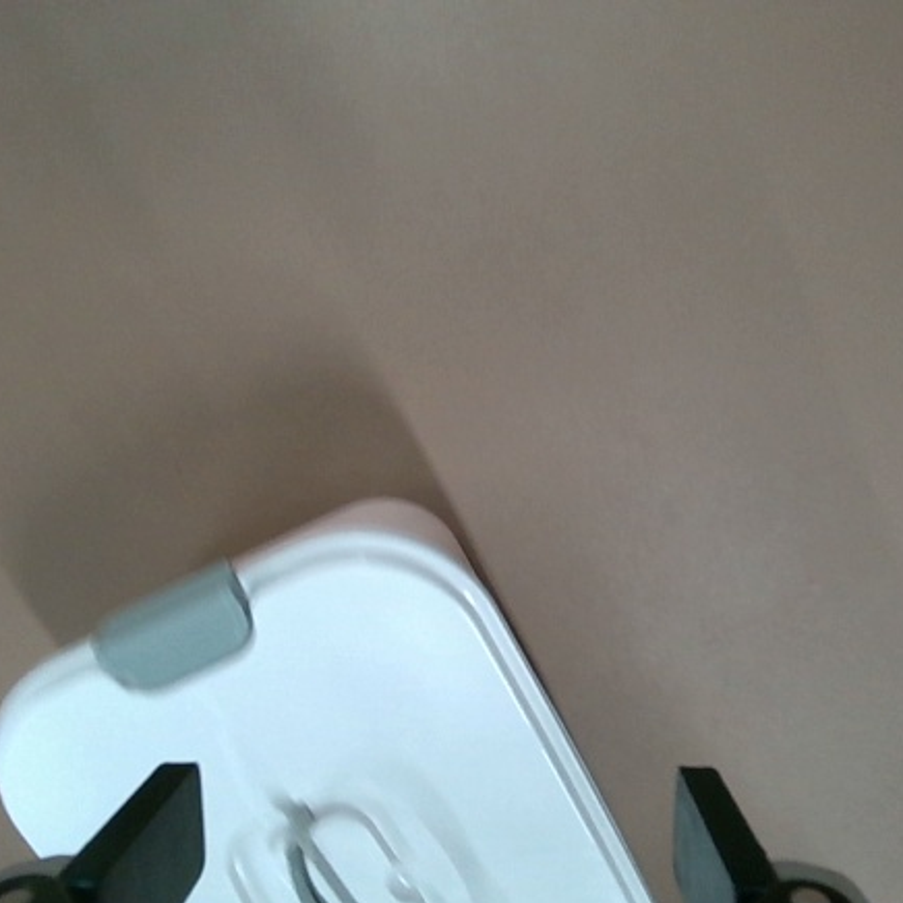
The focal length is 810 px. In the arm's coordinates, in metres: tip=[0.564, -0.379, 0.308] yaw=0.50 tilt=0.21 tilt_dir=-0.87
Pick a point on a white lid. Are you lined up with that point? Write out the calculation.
White lid: pixel (338, 767)
Spot straight below the gripper: (447, 459)
Offset right in the image ≈ -0.049 m
Offset up in the image ≈ -0.098 m
Image right, in the arm's axes = (cos(yaw), sin(yaw)) = (cos(0.50), sin(0.50)) = (0.878, 0.479)
Image up, in the arm's axes = (-sin(yaw), cos(yaw)) = (-0.479, 0.878)
Move = offset right · image right + offset up · image up = -0.049 · (0.878, 0.479) + (-0.098) · (-0.479, 0.878) = (0.004, -0.110) m
New position = tip + move = (0.564, -0.379) + (0.004, -0.110) = (0.568, -0.489) m
Distance to move = √(0.004² + (-0.110)²) = 0.110 m
Lined up (within 0.02 m)? 0.110 ≥ 0.02, so no
